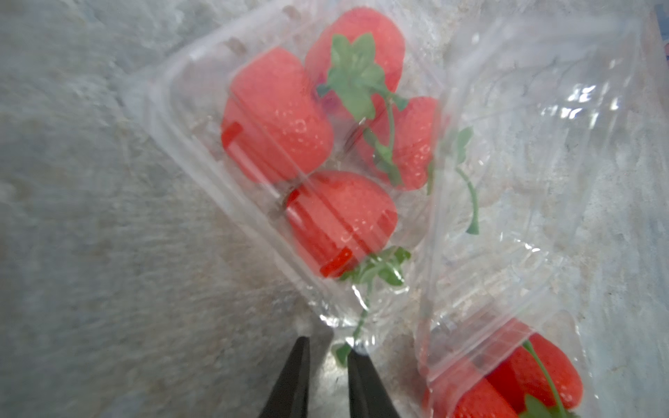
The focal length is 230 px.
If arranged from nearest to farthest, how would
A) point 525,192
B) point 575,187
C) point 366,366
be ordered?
point 366,366 → point 525,192 → point 575,187

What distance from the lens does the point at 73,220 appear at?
0.080m

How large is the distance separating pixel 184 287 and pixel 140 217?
29 mm

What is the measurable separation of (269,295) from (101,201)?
0.069 metres

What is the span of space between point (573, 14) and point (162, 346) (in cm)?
38.8

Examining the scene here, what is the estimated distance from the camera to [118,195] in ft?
0.280

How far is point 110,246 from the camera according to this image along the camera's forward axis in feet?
0.273

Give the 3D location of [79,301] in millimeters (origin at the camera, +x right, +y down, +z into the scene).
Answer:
(-84, 28, 79)

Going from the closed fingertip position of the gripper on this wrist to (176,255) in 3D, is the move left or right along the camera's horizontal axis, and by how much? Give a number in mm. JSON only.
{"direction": "left", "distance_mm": 59}

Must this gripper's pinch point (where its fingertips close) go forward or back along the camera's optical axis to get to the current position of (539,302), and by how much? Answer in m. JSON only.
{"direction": "forward", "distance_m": 0.067}

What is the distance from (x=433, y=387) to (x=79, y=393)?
0.467 ft

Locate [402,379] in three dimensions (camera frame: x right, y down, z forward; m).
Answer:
(0.037, 0.079, 0.119)

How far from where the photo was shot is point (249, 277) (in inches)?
3.86

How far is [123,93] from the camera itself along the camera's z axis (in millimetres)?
89

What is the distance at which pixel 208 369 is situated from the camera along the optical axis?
0.090 m

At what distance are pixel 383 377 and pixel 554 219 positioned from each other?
0.572 ft

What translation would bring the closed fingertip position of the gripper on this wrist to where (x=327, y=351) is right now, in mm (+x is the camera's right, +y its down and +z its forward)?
(-1, 8, 11)

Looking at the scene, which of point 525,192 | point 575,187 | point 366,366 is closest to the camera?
point 366,366

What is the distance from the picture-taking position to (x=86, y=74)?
8.6 cm

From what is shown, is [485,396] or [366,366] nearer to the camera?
[366,366]

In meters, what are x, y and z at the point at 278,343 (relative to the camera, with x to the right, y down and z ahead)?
(-0.022, 0.052, 0.099)

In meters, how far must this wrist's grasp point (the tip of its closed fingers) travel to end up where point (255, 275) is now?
0.041

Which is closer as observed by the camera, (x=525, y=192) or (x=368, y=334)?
(x=368, y=334)

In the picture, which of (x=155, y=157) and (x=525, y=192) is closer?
(x=155, y=157)

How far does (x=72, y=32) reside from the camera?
0.280ft

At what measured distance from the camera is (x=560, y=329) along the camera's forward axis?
16.8cm

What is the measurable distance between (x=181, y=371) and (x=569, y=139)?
0.989ft
